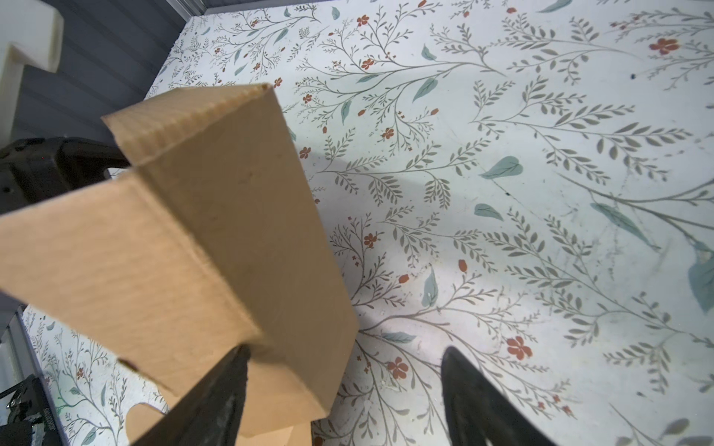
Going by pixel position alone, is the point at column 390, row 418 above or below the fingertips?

Below

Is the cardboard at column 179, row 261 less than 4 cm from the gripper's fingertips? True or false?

False

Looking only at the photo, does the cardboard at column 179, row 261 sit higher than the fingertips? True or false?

True

